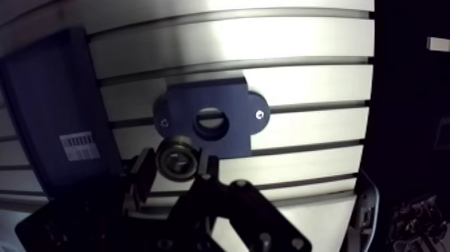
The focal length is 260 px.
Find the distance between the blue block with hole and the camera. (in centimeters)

26.0 centimeters

